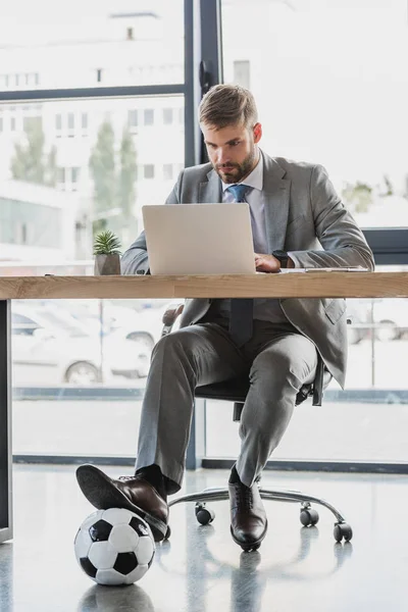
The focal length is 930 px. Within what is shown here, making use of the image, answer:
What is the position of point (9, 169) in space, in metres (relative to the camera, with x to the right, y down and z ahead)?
(-0.90, -0.63, 4.33)

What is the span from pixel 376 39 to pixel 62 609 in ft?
9.06

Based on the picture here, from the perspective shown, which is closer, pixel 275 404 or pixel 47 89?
pixel 275 404

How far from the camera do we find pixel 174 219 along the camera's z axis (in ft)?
7.72

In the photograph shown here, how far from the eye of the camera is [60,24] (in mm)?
4238

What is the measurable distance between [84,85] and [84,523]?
2.42 meters

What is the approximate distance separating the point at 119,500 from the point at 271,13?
247cm

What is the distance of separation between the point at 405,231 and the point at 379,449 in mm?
967

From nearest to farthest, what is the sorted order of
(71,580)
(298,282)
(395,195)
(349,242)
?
1. (298,282)
2. (71,580)
3. (349,242)
4. (395,195)

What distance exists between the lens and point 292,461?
4.16 meters

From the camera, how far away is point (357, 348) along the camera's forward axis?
13.5 ft

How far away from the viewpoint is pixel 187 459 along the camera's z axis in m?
4.14

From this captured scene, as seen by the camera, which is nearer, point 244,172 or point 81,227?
point 244,172

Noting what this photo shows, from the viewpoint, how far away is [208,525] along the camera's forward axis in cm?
314

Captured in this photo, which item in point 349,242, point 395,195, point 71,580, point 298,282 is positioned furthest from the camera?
point 395,195

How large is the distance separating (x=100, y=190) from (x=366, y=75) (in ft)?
4.20

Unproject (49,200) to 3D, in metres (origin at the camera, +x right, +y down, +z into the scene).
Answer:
(-0.71, -0.48, 4.27)

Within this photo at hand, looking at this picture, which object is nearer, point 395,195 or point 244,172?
point 244,172

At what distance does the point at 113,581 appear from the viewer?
94.9 inches

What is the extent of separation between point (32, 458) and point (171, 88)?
181 centimetres

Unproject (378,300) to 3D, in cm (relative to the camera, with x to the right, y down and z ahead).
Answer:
(76, -2, 404)

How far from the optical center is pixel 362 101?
13.1ft

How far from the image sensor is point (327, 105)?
13.2 ft
